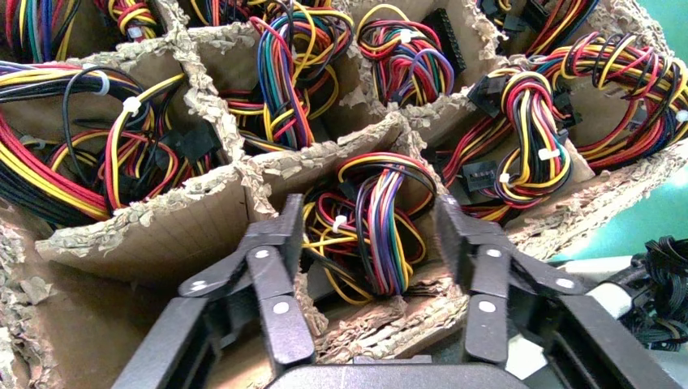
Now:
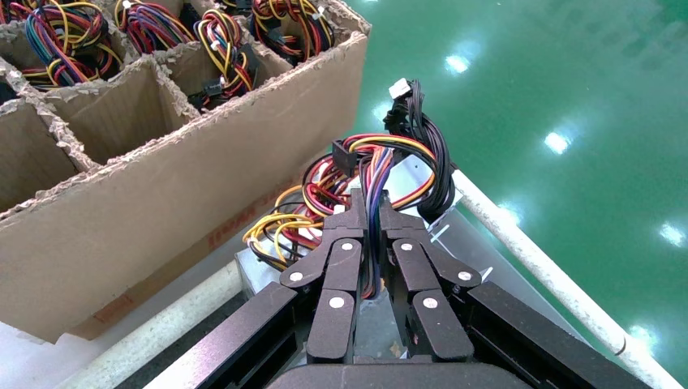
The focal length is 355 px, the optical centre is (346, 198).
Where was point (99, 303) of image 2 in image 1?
out of view
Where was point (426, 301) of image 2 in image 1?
on the gripper
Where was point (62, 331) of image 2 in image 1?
out of view
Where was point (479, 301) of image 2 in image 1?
on the gripper
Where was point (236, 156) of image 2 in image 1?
hidden
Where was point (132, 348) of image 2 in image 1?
out of view
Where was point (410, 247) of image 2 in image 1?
on the gripper
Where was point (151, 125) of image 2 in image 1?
hidden
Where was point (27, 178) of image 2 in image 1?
[197, 239]
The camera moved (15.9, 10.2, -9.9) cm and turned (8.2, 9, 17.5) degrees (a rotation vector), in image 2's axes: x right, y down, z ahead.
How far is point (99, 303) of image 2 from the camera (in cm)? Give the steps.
Match in image 1: out of view, so can't triangulate
Depth by eye ~ 29.1 cm
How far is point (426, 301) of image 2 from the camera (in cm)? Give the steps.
Match in image 1: it moves with the camera, so can't triangulate
Depth by eye ~ 9.0 cm
